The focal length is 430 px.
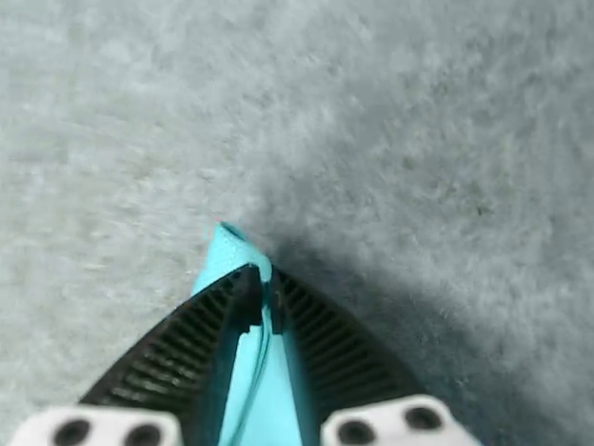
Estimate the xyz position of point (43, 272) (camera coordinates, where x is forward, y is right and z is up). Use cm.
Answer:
(18.5, -10.9, -2.1)

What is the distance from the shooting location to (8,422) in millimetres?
197

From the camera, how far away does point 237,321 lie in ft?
0.36

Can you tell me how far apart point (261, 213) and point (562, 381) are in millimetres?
104

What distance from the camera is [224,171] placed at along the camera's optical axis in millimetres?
149

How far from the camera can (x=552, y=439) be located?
0.13 meters

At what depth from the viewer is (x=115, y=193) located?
16.6 centimetres

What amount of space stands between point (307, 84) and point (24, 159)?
4.88 inches

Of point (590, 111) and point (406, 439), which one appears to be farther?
point (590, 111)

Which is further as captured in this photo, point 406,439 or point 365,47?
point 365,47

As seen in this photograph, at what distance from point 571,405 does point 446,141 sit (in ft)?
0.28

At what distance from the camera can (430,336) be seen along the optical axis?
0.14 metres

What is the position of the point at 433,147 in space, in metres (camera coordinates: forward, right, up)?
(0.126, 0.040, 0.022)

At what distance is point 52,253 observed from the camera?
182 mm

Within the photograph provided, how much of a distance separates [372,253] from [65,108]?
12.8 cm

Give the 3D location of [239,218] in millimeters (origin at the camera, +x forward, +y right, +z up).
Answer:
(150, -20, 1)

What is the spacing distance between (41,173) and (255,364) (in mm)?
119

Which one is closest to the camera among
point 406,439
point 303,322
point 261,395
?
point 406,439

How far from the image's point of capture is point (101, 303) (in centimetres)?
17.8

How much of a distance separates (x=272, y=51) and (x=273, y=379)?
102 millimetres

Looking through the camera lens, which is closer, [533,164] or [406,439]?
[406,439]

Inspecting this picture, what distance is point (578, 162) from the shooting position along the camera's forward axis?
0.12 m

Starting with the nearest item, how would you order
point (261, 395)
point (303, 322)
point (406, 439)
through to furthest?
point (406, 439) → point (303, 322) → point (261, 395)
